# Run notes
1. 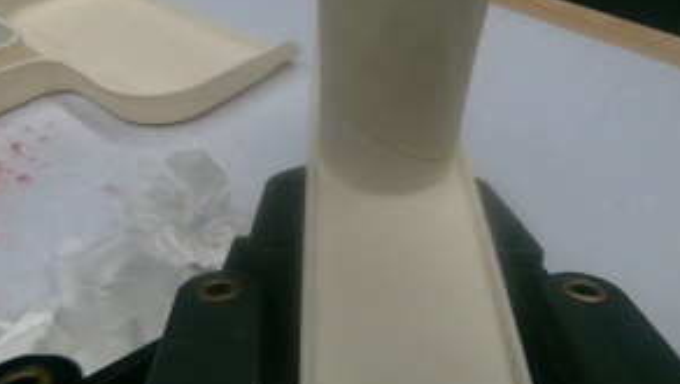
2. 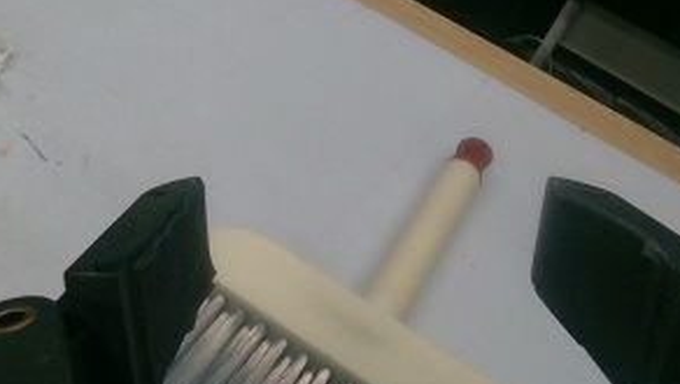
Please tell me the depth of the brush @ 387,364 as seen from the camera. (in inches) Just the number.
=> 7.4
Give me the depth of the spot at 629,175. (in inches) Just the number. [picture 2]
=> 14.0
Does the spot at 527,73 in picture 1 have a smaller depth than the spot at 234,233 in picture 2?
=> no
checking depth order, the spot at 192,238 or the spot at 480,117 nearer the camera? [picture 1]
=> spot at 192,238
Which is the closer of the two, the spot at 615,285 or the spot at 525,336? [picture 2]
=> spot at 615,285
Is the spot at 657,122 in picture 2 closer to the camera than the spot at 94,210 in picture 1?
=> no
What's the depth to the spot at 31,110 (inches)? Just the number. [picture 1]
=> 9.6
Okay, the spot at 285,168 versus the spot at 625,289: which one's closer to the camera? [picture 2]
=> spot at 625,289
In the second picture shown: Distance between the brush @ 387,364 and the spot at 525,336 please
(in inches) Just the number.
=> 3.4
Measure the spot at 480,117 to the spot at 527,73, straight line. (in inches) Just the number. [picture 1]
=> 2.4
